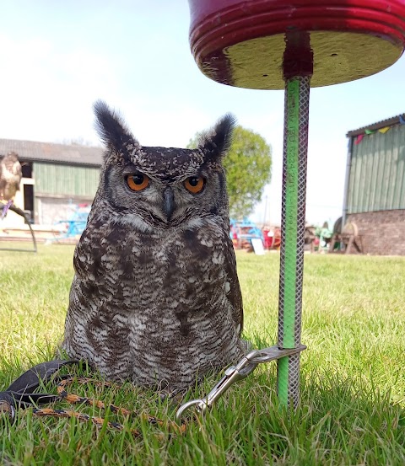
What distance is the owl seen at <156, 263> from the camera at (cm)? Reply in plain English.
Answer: 78.1 cm.
